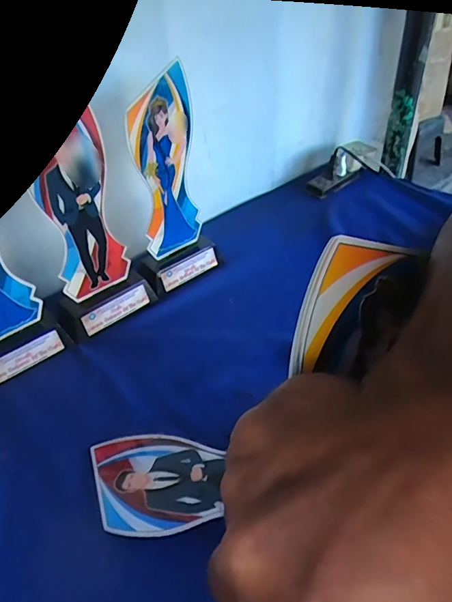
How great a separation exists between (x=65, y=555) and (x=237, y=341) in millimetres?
299

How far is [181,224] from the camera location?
26.40 inches

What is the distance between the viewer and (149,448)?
1.568ft

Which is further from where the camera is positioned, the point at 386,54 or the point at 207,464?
the point at 386,54

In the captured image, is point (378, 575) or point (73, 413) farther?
point (73, 413)

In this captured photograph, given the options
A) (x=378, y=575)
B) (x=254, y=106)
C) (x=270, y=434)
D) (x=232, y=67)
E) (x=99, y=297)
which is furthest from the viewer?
(x=254, y=106)

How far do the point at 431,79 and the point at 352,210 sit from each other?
3.204 feet

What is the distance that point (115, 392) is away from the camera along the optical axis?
0.544 meters

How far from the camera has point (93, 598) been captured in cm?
37.5

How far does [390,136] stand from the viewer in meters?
0.848

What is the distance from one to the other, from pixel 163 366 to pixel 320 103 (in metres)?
0.615

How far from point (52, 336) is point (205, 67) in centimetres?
45.4

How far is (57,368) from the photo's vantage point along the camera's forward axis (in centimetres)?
57.7

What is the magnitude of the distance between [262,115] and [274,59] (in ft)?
0.297

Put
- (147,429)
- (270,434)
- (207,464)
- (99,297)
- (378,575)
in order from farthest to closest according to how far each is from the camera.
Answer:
1. (99,297)
2. (147,429)
3. (207,464)
4. (270,434)
5. (378,575)

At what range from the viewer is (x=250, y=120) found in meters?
0.791

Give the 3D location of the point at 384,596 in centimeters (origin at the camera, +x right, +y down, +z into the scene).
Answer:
(4.5, 8.4, 12.7)

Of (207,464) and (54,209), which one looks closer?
(207,464)

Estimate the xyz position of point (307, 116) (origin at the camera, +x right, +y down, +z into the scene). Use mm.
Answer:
(158, -359, 867)

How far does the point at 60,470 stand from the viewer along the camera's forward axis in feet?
1.531

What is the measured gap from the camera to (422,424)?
15.0 centimetres

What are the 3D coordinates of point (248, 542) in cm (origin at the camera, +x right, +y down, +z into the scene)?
(0.7, 7.3, 13.4)

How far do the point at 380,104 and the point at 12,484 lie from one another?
35.14 inches
